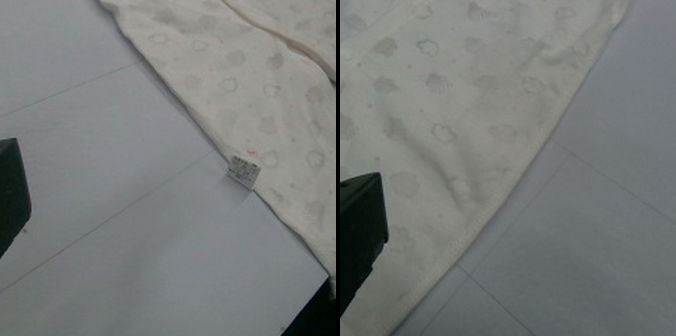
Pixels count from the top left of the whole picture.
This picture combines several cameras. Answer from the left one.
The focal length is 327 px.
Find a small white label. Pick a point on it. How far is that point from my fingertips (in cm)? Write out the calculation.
Where the fingertips would meet: at (179, 166), depth: about 10.8 cm
Small white label: at (243, 171), depth: about 20.6 cm
Ahead = object depth - fingertip depth = 20.6 - 10.8 = 9.8 cm
Right of the fingertips: about 4.5 cm
Down from the fingertips: about -0.1 cm
Straight-line distance = sqrt(ahead^2 + right^2 + down^2) = sqrt(9.8^2 + 4.5^2 + (-0.1)^2) = 10.8 cm
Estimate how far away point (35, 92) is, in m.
0.214
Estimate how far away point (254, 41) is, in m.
0.286
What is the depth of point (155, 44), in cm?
25.5
